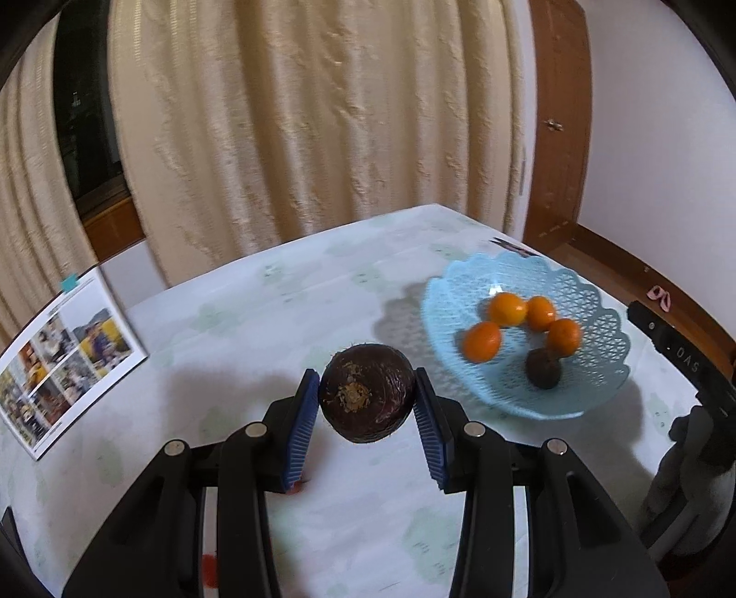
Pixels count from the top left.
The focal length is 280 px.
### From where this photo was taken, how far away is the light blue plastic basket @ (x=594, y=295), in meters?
Somewhere near 0.240 m.

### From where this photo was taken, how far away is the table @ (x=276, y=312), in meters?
Somewhere near 0.342 m.

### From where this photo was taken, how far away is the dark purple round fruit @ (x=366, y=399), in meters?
Somewhere near 0.103 m.

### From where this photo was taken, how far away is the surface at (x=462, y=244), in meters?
Somewhere near 0.438 m.

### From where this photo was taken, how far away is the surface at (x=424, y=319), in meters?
Somewhere near 0.234 m.

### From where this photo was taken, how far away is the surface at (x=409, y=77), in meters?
Somewhere near 0.571 m.

